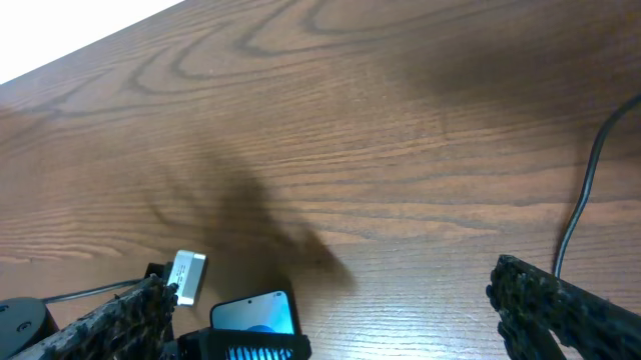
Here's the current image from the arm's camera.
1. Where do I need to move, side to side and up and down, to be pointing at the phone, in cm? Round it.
left by 6 cm, down by 17 cm
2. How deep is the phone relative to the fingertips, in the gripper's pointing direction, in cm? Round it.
15 cm
